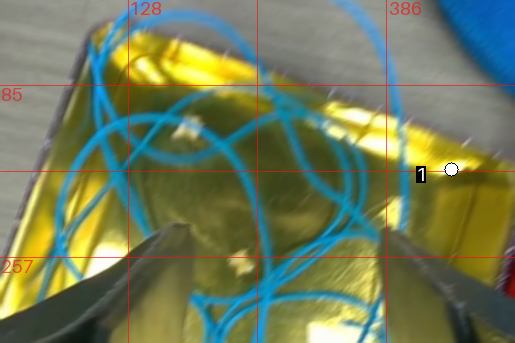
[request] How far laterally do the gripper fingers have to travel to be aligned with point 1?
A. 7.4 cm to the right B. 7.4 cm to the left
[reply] A
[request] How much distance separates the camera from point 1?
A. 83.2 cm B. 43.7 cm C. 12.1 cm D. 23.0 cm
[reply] D
